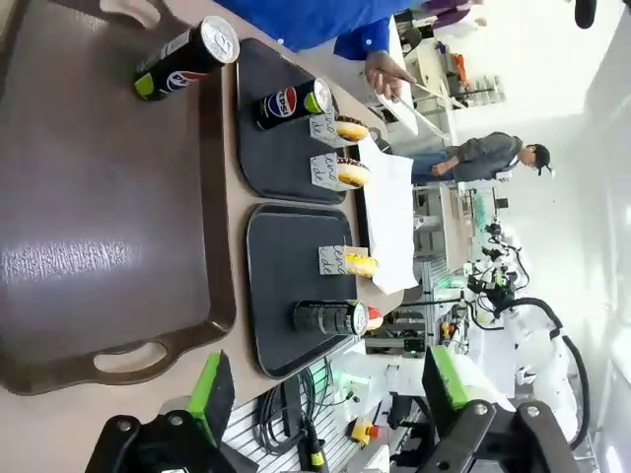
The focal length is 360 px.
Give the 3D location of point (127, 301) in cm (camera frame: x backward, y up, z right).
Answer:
(-31.7, -5.9, -18.5)

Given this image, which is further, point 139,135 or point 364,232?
point 364,232

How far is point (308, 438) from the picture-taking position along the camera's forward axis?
804mm

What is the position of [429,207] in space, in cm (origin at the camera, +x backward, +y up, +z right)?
(-273.1, 27.0, 90.1)

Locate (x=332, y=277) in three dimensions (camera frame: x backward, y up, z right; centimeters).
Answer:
(-69.1, -7.0, 3.3)

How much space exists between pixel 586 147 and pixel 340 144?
154.92 inches

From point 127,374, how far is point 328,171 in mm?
472

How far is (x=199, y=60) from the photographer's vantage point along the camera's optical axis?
289mm

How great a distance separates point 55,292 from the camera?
0.825 feet

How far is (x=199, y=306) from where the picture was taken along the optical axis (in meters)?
0.397

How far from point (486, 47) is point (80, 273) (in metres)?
4.738

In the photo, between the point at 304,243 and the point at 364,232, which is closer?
the point at 304,243

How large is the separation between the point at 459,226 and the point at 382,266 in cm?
214.1

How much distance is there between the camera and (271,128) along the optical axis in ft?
1.756

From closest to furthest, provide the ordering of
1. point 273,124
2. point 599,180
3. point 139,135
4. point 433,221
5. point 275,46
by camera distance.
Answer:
point 139,135, point 273,124, point 275,46, point 433,221, point 599,180

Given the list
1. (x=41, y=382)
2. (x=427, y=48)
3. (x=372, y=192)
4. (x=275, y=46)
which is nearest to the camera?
(x=41, y=382)

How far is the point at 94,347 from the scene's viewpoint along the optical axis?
0.277m

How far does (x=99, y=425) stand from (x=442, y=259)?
2561mm

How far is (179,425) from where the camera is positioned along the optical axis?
0.087m

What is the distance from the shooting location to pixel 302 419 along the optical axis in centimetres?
80.4

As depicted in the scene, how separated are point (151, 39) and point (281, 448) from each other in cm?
81.2

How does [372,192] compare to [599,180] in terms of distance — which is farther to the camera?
[599,180]

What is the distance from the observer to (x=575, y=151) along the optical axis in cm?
320.5
